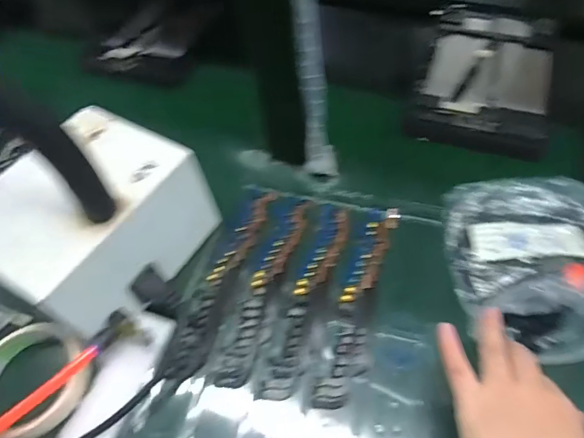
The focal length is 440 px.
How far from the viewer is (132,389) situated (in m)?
0.36

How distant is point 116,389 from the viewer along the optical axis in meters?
0.36

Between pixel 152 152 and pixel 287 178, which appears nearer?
pixel 152 152

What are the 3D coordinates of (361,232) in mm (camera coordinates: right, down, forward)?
(68, 14, 424)

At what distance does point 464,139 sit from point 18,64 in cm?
55.9

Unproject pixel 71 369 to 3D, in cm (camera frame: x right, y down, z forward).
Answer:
(-16.7, 11.4, 34.5)

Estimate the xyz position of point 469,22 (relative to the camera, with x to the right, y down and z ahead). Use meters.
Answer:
(0.247, -0.274, 0.599)

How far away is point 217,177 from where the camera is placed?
0.48 m

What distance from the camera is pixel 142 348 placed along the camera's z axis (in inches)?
14.51

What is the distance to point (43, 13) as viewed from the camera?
1.81m

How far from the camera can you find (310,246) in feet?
1.38

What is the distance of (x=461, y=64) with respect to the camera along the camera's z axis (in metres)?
0.53

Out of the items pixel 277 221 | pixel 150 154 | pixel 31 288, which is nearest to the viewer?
pixel 31 288

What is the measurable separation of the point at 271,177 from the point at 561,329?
304 millimetres

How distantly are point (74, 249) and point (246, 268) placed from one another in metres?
0.14

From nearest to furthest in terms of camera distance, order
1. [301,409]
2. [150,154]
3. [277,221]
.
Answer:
1. [301,409]
2. [150,154]
3. [277,221]

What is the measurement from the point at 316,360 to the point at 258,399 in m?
0.05

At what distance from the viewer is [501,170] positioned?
27.36 inches

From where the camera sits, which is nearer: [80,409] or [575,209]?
[80,409]

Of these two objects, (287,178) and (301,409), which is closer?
(301,409)

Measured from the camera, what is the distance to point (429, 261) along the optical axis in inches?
15.72

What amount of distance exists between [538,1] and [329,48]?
0.73 m
